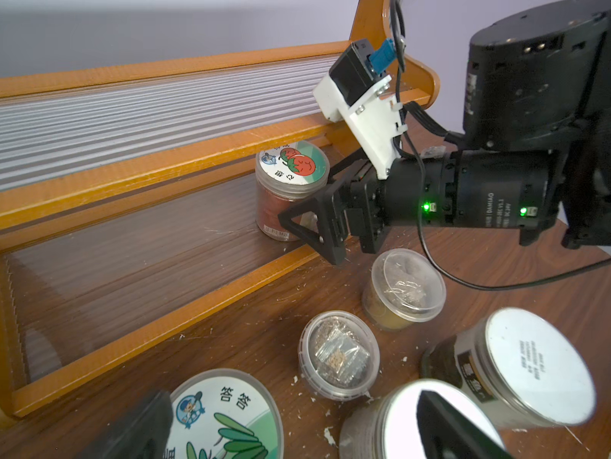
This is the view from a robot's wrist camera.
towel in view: false
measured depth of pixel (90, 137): 176 millimetres
